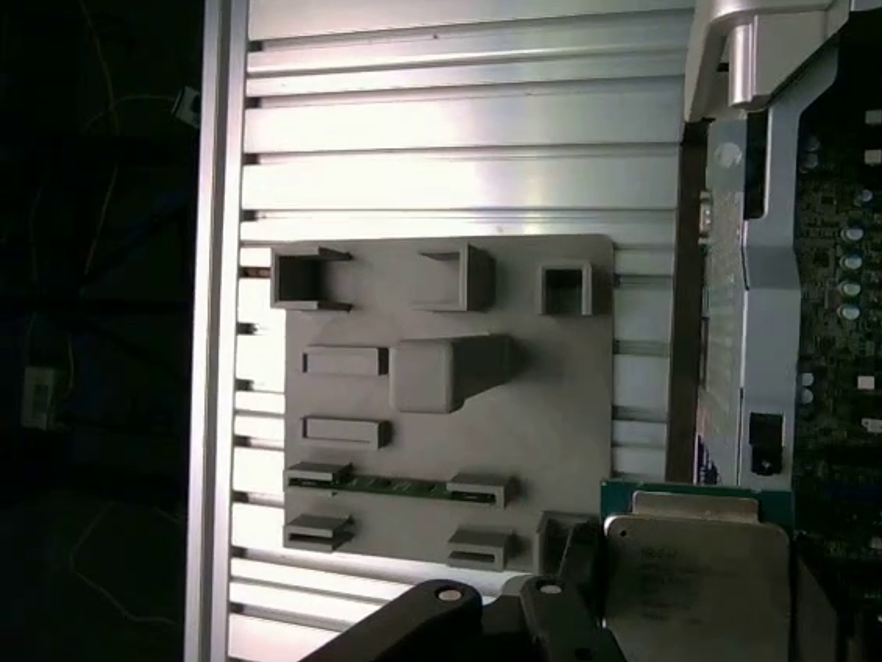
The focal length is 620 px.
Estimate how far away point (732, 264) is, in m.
0.229
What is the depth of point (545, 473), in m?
0.376
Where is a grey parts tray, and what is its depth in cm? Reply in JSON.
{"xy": [448, 364], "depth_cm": 24.5}
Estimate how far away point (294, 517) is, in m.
0.415
